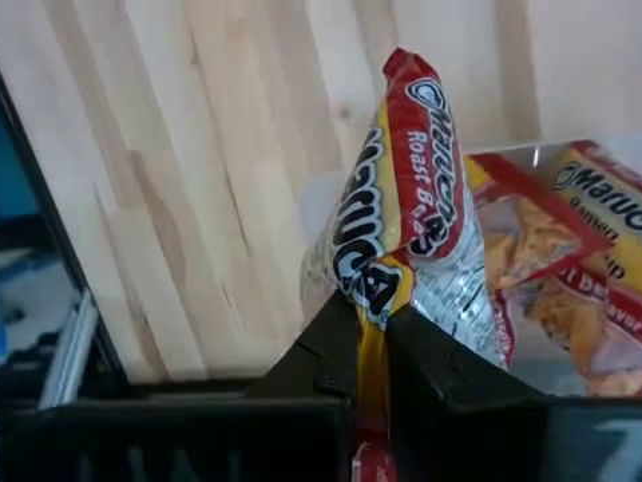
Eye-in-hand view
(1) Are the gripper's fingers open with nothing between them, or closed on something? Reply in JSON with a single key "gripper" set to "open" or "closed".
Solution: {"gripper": "closed"}
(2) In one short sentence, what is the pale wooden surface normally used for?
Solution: It is used as a flat surface to put things on or work at.
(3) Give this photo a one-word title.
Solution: Ramen
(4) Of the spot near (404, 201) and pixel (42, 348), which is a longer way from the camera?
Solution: pixel (42, 348)
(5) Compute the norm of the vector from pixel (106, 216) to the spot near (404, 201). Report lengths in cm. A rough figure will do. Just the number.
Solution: 35
